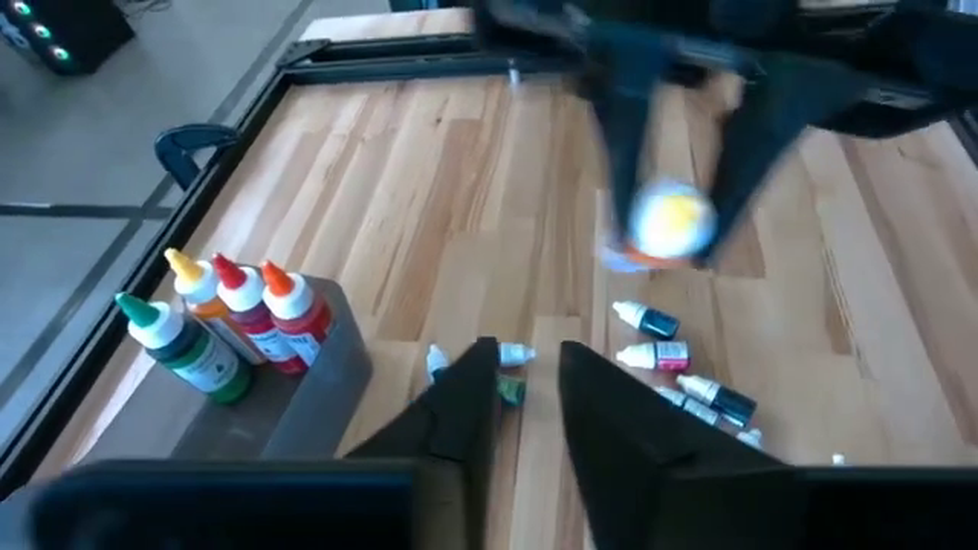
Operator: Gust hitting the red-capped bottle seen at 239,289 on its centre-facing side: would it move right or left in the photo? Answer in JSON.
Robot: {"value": "left"}
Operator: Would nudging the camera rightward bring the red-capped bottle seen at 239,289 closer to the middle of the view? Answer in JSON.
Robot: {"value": "no"}
